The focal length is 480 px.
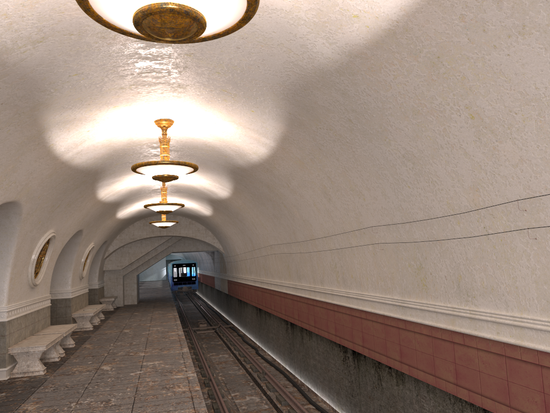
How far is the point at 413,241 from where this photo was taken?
555 cm

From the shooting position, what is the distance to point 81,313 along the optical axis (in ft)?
46.2

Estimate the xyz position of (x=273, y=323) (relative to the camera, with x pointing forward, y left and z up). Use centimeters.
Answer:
(1374, 5, -336)

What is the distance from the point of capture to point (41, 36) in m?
4.07

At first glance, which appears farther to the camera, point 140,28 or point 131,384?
point 131,384

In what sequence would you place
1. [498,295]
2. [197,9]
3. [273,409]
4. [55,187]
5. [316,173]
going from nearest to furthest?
[197,9]
[498,295]
[316,173]
[55,187]
[273,409]

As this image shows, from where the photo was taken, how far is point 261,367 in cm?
1173

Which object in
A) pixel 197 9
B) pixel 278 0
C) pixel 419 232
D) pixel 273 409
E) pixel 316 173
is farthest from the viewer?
pixel 273 409

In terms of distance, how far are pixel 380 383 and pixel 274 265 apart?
604 cm

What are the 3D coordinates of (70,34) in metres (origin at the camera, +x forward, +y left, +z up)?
(4.23, 1.81, 1.52)

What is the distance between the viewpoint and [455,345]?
4.97 m

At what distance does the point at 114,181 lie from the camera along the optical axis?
35.7ft

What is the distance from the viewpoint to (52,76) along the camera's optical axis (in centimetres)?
483

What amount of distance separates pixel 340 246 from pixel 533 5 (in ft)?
17.6

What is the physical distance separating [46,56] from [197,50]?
1.44 meters

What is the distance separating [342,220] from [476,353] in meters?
3.09

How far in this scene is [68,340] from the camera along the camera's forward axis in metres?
11.2

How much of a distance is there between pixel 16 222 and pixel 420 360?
258 inches

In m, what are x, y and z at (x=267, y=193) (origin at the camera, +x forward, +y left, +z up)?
(9.90, 0.15, 0.27)

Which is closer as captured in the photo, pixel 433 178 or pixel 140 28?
pixel 140 28

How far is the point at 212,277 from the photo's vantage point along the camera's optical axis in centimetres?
2918

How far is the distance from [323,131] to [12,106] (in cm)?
345
